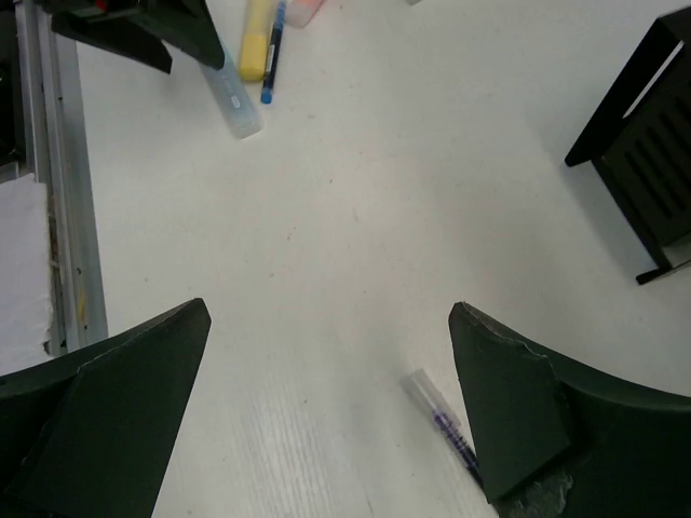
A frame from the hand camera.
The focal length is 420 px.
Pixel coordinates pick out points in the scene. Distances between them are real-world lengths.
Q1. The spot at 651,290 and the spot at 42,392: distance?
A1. about 336 millimeters

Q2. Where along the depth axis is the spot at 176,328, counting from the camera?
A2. about 124 millimeters

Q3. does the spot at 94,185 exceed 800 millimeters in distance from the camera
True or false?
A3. false

